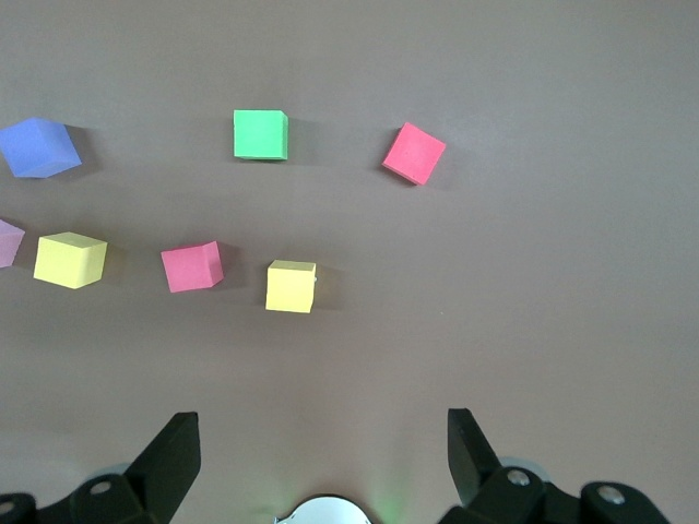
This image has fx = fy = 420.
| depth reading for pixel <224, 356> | 67.1 centimetres |
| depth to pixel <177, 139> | 60.7 centimetres |
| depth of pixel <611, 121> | 59.1 centimetres |
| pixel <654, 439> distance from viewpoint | 68.3 centimetres |
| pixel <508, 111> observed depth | 59.1 centimetres |
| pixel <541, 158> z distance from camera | 60.3 centimetres |
